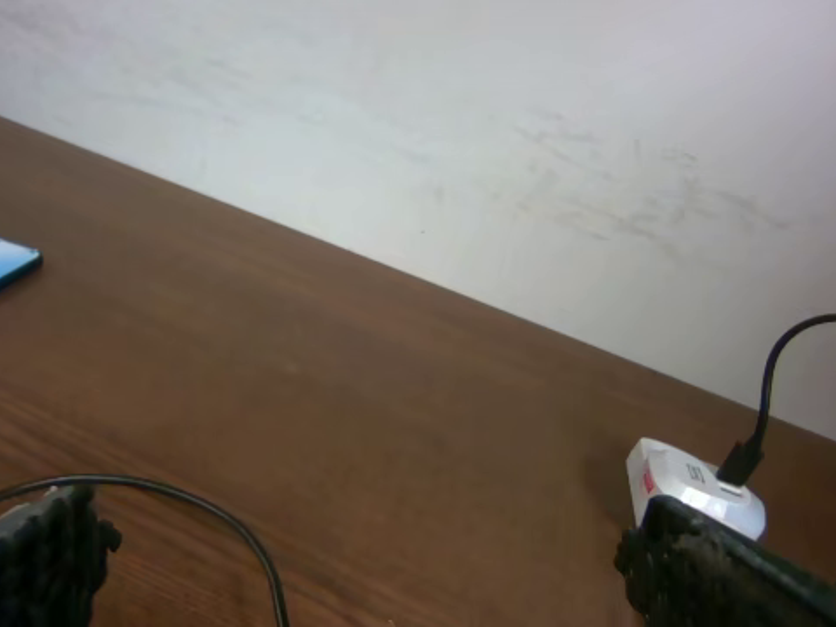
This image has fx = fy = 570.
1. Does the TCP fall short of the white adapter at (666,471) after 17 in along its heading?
No
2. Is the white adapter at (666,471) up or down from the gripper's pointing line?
Down
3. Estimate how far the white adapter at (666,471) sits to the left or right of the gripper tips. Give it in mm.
Right: 181 mm
